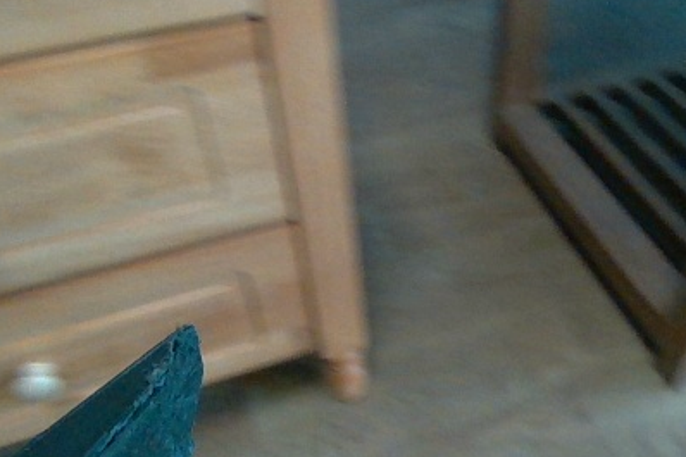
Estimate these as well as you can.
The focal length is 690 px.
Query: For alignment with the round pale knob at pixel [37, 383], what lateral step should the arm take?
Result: Left: 25.3 cm
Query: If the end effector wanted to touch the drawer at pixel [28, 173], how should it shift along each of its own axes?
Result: Left: 21.1 cm, down: 10.3 cm and forward: 23.9 cm
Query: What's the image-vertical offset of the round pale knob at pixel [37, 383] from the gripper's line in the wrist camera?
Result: Down: 26.1 cm
